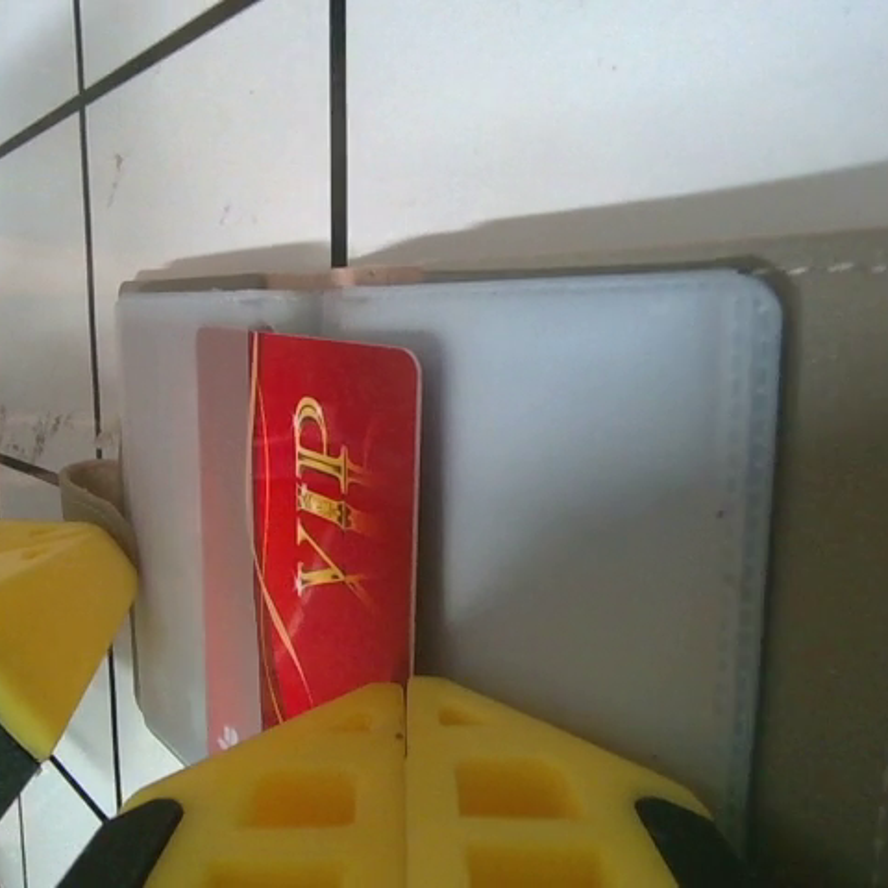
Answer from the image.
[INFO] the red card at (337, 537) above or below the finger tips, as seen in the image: above
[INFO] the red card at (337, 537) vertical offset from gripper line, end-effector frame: up by 0.7 inches
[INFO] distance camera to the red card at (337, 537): 3.8 inches
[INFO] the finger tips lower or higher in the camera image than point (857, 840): higher
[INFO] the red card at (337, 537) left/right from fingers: left by 0.4 inches
